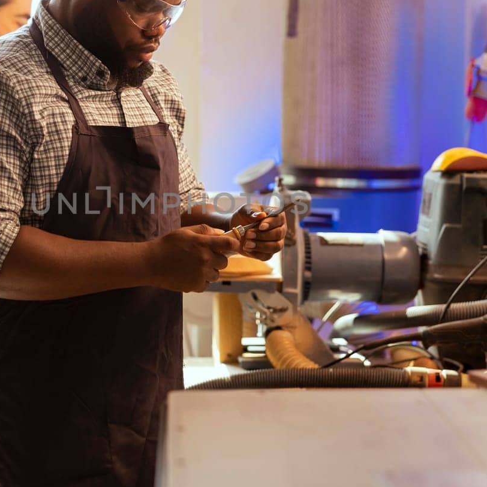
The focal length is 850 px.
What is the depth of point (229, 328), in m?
2.033
